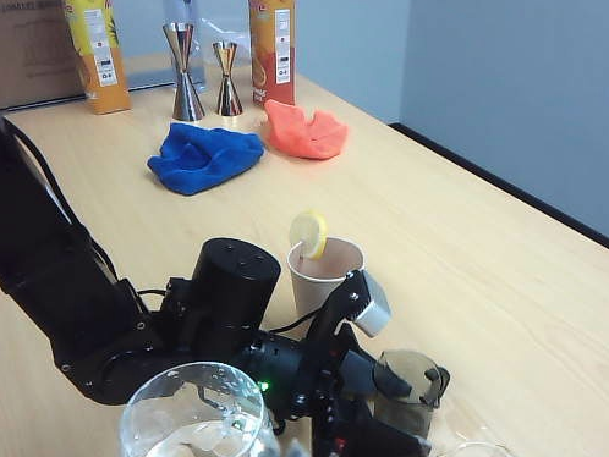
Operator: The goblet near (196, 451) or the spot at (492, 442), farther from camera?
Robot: Of the two, the goblet near (196, 451) and the spot at (492, 442), the farther is the spot at (492, 442).
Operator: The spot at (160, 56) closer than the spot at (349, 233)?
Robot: nope
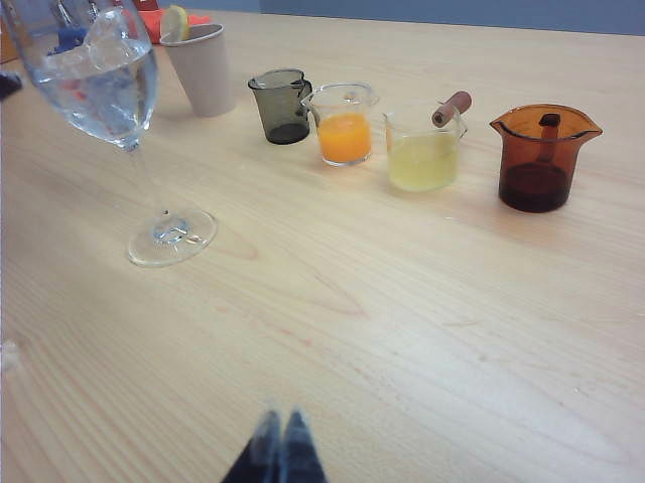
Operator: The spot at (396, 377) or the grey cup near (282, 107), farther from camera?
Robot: Of the two, the spot at (396, 377) and the grey cup near (282, 107), the farther is the grey cup near (282, 107).
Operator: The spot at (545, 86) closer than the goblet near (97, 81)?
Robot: nope
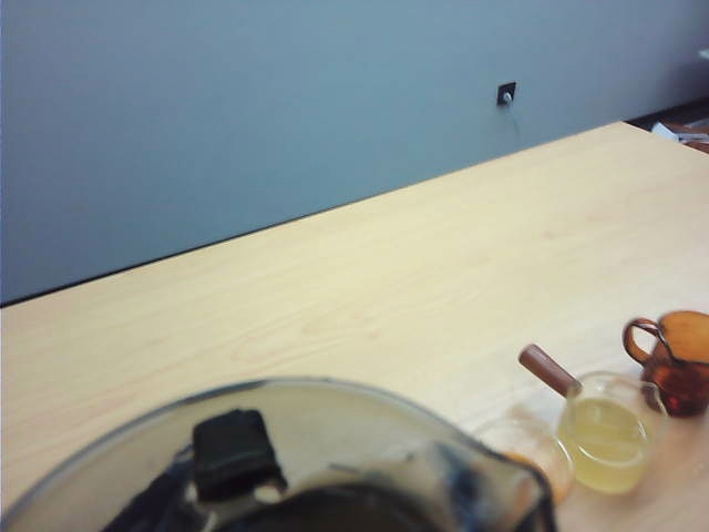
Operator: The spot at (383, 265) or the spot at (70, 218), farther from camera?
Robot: Of the two, the spot at (383, 265) and the spot at (70, 218), the farther is the spot at (70, 218).
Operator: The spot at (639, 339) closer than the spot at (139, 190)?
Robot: yep
